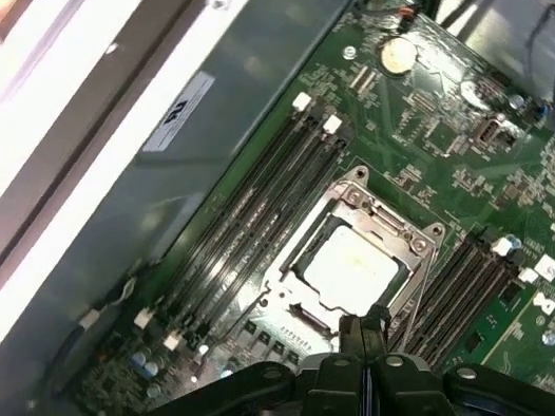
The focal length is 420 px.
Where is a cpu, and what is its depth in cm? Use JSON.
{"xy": [347, 267], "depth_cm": 23.8}
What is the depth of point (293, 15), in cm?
17.1
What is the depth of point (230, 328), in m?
0.247
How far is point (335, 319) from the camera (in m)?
0.241
